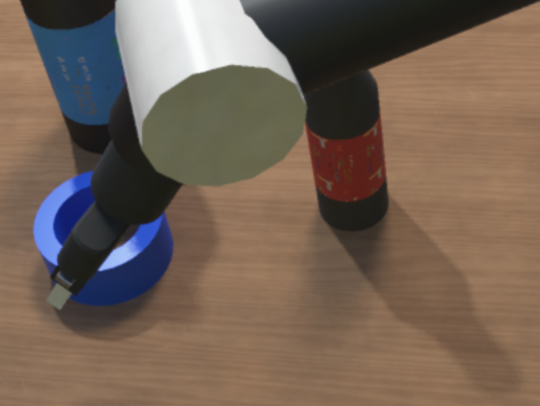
measured depth of the bottle seen at (348, 153): 39.2 in.
far object the point at (114, 47) vs the point at (25, 48): The point at (25, 48).
viewer distance to the point at (93, 153): 46.0 in.
the point at (203, 187) distance from viewpoint: 44.3 in.
the point at (335, 342) distance from viewpoint: 39.6 in.
the point at (45, 223) z distance from camera: 41.7 in.
viewer distance to the point at (504, 120): 44.4 in.
